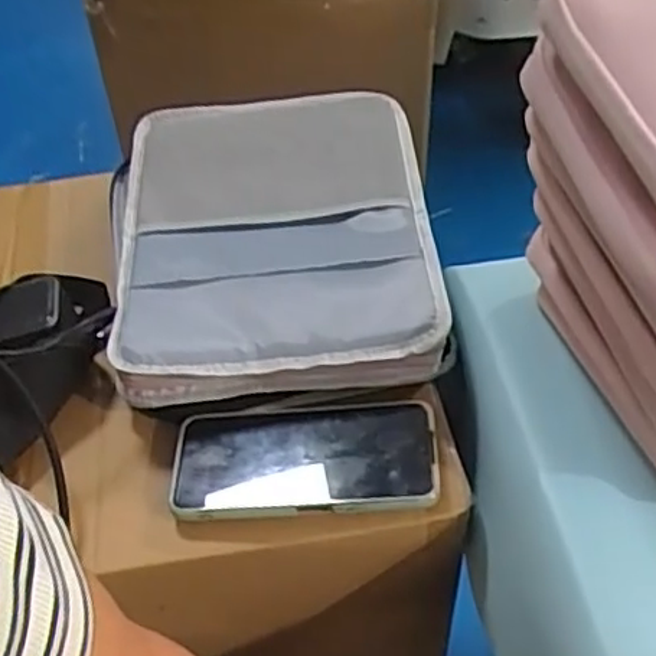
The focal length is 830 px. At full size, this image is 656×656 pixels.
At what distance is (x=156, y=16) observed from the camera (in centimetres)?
121.7

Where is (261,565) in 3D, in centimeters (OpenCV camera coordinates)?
(-4.0, 14.4, 49.8)

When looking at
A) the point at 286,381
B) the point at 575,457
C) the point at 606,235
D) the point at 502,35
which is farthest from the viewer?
the point at 502,35

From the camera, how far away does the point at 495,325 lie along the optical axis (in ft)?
1.841

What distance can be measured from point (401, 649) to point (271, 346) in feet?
0.866

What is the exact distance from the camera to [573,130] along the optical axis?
15.67 inches

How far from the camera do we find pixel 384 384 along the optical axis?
21.14 inches

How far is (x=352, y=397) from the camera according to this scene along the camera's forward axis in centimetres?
54.0

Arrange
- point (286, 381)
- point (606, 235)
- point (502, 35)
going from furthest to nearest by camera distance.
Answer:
point (502, 35) > point (286, 381) > point (606, 235)

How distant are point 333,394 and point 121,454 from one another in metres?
0.143

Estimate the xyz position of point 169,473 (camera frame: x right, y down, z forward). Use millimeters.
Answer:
(-101, 93, 524)

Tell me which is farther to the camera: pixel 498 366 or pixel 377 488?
pixel 498 366

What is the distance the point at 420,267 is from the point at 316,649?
0.959 feet

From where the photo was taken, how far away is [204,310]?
1.770 feet

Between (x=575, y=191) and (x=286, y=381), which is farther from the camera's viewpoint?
(x=286, y=381)

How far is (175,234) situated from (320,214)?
0.346 ft

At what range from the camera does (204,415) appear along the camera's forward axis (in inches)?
21.04

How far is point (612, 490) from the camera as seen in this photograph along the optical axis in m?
0.468

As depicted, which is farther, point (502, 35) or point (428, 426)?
point (502, 35)

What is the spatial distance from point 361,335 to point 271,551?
144mm

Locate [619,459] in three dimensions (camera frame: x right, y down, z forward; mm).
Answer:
(167, 75, 473)

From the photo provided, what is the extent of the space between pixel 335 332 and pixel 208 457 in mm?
112

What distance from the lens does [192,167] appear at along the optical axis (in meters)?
0.638
